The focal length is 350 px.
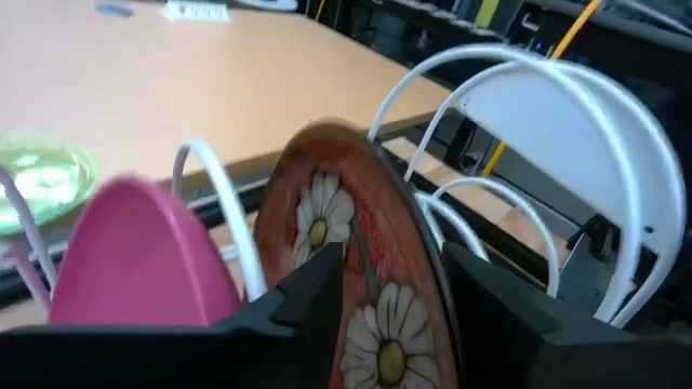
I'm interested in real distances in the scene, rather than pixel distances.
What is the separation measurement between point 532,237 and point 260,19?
3.365ft

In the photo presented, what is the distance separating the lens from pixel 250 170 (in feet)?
1.57

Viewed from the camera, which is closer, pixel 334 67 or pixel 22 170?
pixel 22 170

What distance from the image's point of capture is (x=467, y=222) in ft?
1.58

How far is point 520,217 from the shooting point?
524 millimetres

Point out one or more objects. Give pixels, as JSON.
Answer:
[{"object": "pink round plate", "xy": [136, 259]}]

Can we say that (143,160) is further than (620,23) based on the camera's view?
No

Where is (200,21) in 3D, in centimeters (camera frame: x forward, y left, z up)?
(92.1, 39.5, 46.9)

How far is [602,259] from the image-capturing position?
1.484 feet

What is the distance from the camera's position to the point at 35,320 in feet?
0.79

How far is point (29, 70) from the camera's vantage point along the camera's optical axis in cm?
50.3

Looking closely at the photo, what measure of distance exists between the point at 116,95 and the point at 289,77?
34.8cm

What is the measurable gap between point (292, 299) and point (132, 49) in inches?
30.62

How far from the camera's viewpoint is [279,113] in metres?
0.60

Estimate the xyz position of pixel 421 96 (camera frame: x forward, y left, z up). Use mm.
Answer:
(909, -187, 263)

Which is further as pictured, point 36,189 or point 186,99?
point 186,99

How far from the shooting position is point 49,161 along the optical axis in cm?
36.0

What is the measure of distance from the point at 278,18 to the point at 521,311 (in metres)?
1.32
